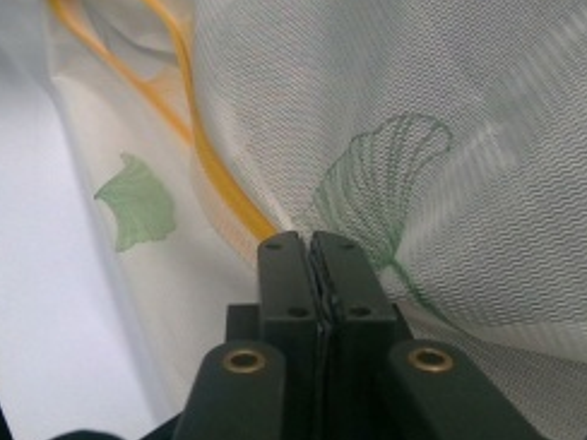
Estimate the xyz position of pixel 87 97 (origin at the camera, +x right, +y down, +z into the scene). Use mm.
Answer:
(-99, -59, 247)

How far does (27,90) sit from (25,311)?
13.4 cm

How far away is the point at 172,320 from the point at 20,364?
2.11 inches

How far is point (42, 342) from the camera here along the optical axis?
0.582 ft

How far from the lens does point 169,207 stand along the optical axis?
20.9 centimetres

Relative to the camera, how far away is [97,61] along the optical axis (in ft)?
0.840

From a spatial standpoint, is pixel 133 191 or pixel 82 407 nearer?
pixel 82 407

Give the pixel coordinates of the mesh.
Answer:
[535, 135]

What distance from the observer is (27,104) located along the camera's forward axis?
0.257m

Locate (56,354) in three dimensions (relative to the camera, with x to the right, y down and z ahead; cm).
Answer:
(-8.2, 4.7, 17.5)

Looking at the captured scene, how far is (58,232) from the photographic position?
0.207 m

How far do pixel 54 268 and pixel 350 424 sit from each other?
155 millimetres

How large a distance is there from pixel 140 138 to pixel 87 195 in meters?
0.034

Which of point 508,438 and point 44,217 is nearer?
point 508,438

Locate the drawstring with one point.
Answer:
(198, 135)

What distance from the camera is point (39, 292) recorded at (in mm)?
190

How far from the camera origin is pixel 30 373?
17.0 cm

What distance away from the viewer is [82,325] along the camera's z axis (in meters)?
0.182

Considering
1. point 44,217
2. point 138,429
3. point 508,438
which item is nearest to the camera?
point 508,438
